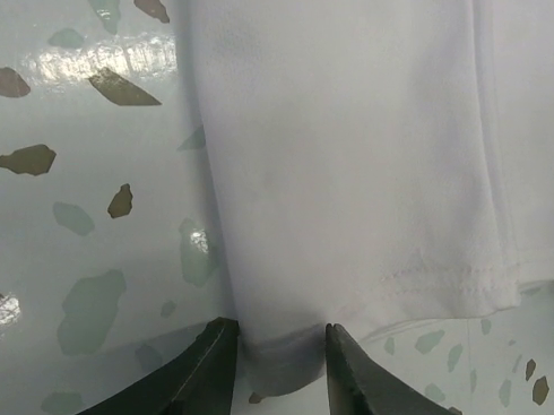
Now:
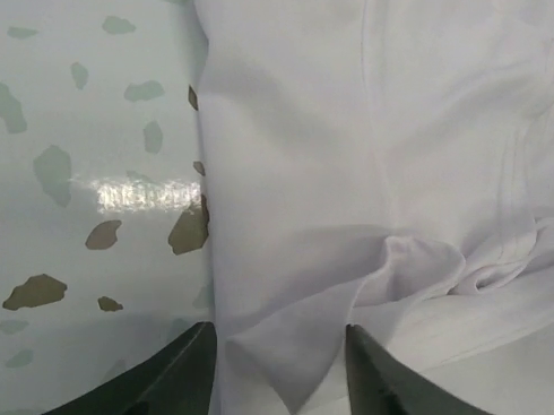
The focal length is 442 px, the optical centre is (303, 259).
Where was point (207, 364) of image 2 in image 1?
on the gripper
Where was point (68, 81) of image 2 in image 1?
out of view
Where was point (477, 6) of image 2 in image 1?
out of view
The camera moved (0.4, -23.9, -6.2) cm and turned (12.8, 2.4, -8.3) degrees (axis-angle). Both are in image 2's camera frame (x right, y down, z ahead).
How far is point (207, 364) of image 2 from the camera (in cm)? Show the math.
Same point in image 1: it moves with the camera, so can't triangulate
Depth ≈ 12.9 cm
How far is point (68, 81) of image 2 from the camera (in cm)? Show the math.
Same point in image 1: out of view, so can't triangulate
Depth ≈ 14.9 cm
